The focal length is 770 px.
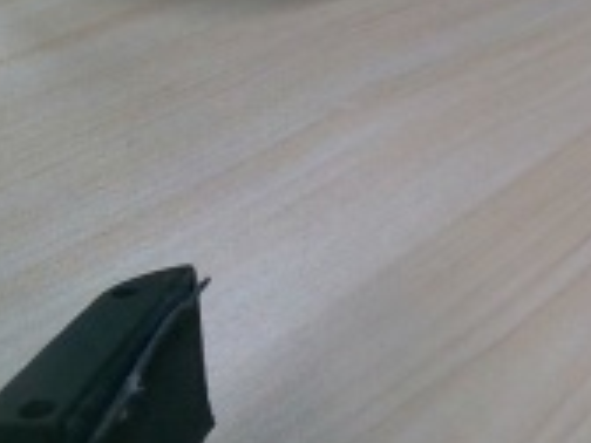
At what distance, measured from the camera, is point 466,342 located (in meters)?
0.157

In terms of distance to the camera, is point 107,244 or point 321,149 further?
point 321,149

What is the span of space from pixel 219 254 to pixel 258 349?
2.2cm

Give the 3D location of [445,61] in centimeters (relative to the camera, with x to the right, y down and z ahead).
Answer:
(4.0, -4.2, 20.0)

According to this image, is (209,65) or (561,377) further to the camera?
(209,65)

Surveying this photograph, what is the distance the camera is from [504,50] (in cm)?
20.7

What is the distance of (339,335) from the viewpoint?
0.152 m

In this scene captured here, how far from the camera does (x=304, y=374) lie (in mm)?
146

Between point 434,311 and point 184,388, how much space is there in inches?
3.18

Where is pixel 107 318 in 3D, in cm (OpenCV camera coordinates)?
(-2.0, 1.0, 8.4)

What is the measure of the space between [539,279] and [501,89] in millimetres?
57

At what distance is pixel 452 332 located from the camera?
15.7cm

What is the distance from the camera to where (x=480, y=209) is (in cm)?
17.6

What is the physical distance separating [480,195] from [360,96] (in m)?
0.038

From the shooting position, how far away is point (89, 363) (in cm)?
7.5

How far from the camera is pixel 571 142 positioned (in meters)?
0.195

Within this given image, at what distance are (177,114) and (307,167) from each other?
3.0cm

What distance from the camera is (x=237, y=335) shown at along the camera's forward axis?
14.8 centimetres

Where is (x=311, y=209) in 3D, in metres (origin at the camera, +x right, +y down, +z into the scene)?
(0.004, -0.003, 0.167)

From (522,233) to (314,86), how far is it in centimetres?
6.1

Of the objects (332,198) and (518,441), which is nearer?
(518,441)
